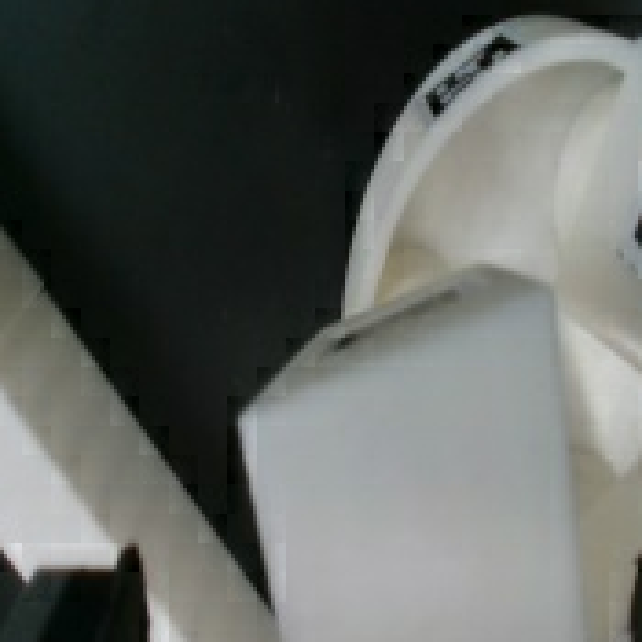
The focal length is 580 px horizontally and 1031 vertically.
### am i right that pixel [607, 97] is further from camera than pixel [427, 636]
yes

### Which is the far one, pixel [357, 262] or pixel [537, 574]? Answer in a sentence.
Given pixel [357, 262] and pixel [537, 574], the farther one from the lens is pixel [357, 262].

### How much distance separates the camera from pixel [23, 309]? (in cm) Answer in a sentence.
In camera coordinates, pixel [23, 309] has a depth of 15.2 cm.

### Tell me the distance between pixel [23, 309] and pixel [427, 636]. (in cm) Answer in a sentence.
A string stretched from pixel [23, 309] to pixel [427, 636] would measure 12.4 cm.

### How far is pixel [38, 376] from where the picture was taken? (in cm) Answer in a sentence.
Looking through the camera, pixel [38, 376] is about 14.6 cm away.

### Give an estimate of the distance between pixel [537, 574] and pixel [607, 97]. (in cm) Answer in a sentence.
As the crow flies, pixel [537, 574] to pixel [607, 97] is 8.7 cm.

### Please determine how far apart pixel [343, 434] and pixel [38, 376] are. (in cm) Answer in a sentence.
The distance of pixel [343, 434] from pixel [38, 376] is about 11.0 cm.

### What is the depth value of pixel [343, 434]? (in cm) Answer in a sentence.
Pixel [343, 434] lies at roughly 6.3 cm from the camera.

